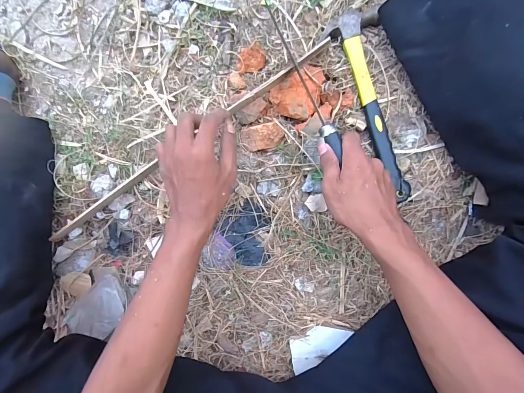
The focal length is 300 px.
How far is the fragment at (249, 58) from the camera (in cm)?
43.5
